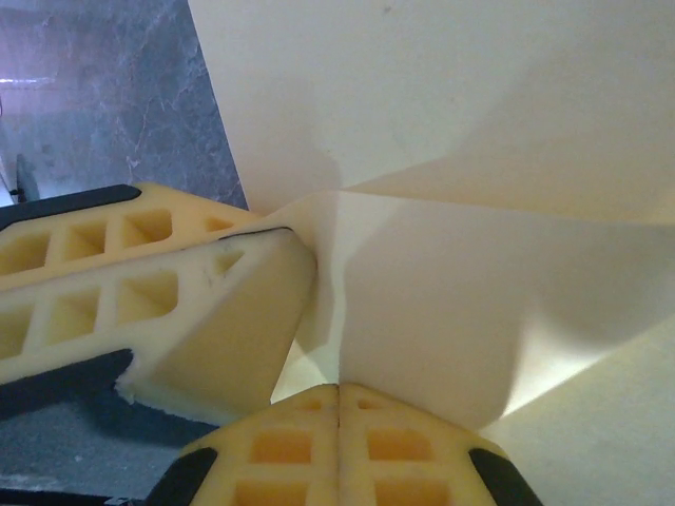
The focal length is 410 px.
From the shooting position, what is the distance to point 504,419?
0.209ft

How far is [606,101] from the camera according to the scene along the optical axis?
44mm

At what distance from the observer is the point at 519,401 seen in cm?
6.1

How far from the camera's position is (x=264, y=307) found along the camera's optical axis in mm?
77

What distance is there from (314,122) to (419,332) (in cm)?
4.3

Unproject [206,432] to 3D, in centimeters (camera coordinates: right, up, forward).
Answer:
(-2.6, -3.5, 7.7)

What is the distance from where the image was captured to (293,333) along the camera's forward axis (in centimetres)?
8.7

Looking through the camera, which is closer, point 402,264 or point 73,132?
point 402,264

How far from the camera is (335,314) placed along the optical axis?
0.286 feet

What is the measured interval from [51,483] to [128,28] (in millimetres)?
125

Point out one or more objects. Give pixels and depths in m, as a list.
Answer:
- sheet [475,127]: 0.055 m

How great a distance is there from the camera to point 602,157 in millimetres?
46

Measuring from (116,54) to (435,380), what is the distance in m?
0.146

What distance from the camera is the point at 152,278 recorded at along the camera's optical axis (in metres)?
0.073

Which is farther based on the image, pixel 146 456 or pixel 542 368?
pixel 146 456

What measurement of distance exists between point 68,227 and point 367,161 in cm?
6.1

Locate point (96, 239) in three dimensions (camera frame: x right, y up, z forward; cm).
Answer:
(-5.0, 0.2, 8.4)

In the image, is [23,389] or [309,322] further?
[309,322]
